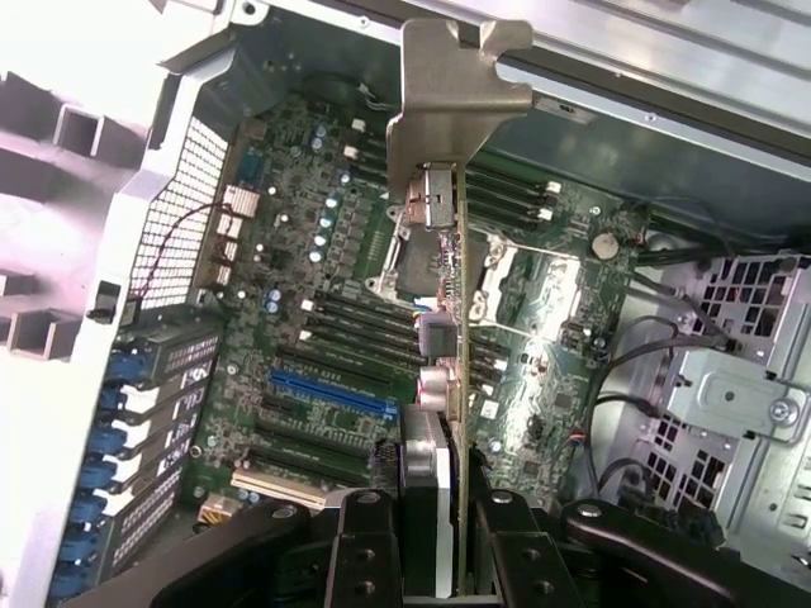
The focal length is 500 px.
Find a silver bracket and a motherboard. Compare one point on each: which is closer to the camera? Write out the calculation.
Silver bracket: at (458, 100), depth ≈ 10.0 cm
Motherboard: at (327, 290), depth ≈ 37.4 cm
Compare the depths: 10.0 < 37.4
Closer: silver bracket
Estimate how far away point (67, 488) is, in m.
0.230
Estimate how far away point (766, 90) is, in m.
0.389
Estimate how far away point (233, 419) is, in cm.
38.1
